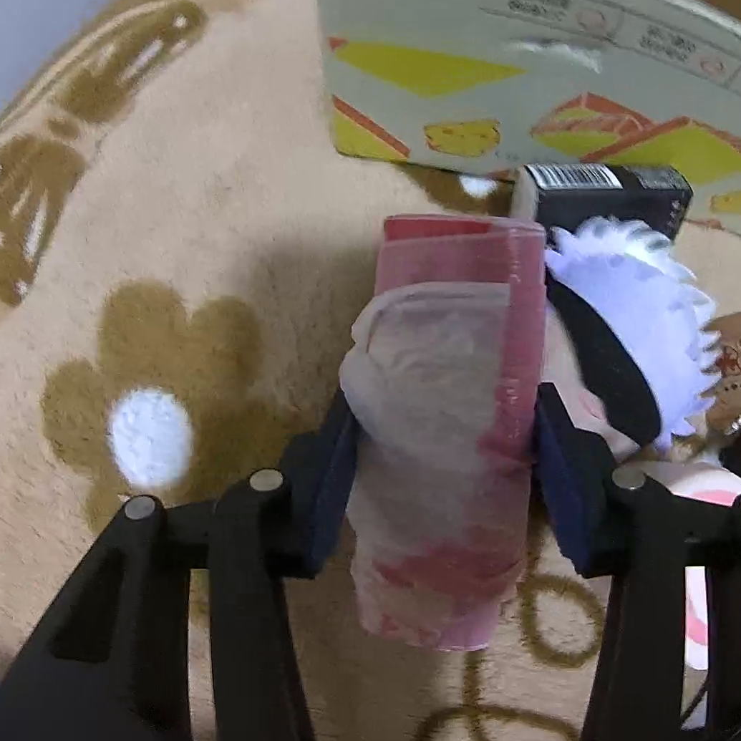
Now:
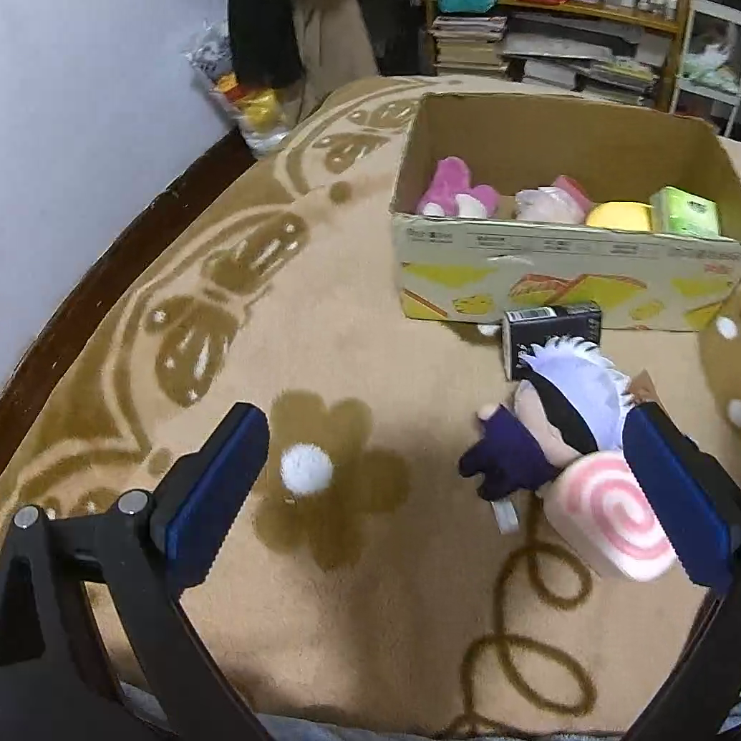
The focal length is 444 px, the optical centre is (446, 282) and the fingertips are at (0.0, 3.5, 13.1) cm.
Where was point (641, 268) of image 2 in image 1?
out of view
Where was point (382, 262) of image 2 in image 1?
[307, 63]
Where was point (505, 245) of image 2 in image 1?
[564, 18]
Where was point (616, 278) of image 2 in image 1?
[730, 139]
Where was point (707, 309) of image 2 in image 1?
out of view
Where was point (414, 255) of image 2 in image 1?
[359, 20]
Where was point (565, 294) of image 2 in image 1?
[633, 146]
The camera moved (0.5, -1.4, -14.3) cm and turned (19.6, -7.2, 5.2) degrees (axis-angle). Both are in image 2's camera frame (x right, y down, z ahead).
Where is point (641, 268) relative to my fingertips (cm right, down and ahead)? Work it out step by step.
In image 1: out of view, so can't triangulate
Estimated depth ≈ 26.0 cm
Right of the camera ≈ 12.2 cm
Down from the camera ≈ -0.9 cm
Offset = (right, down, depth) − fingertips = (12.2, -0.9, 26.0) − (0.0, 3.5, 13.1) = (12.2, -4.4, 12.9) cm
Would closing now pinch that exact spot? no
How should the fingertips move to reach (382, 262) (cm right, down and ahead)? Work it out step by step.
In image 1: (307, 63)
Lens distortion: too large to triangulate
Estimated depth ≈ 36.6 cm
Right of the camera = (x − centre x) × depth ÷ focal length = (382 − 446) × 36.6 ÷ 444 = -5.3 cm
Down from the camera = (y − centre y) × depth ÷ focal length = (262 − 282) × 36.6 ÷ 444 = -1.6 cm
Offset = (right, down, depth) − fingertips = (-5.3, -1.6, 36.6) − (0.0, 3.5, 13.1) = (-5.3, -5.1, 23.5) cm
Would closing now pinch that exact spot? no
